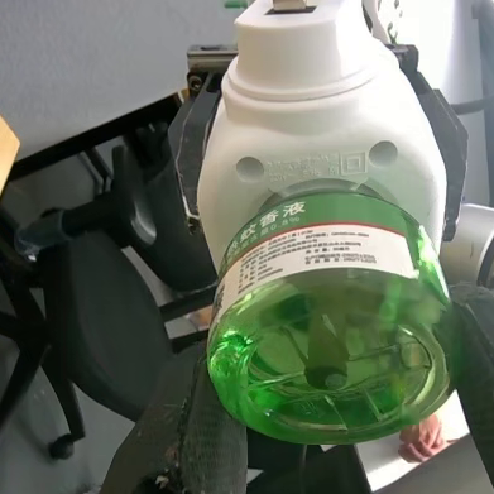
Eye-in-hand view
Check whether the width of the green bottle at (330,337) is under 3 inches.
Yes.
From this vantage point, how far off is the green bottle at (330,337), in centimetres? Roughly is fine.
8 centimetres.
